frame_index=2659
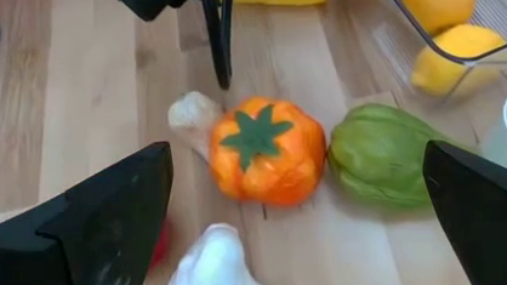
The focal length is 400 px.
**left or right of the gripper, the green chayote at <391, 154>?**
Right.

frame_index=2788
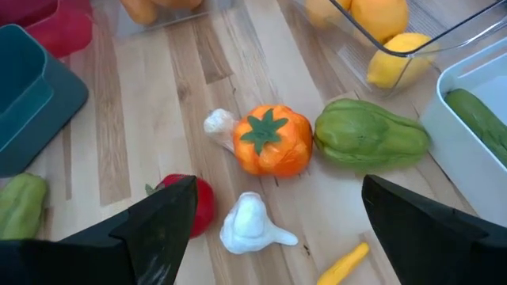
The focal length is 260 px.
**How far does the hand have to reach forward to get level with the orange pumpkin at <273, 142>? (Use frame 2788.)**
12.6 cm.

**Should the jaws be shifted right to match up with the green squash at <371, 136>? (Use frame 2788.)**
Yes.

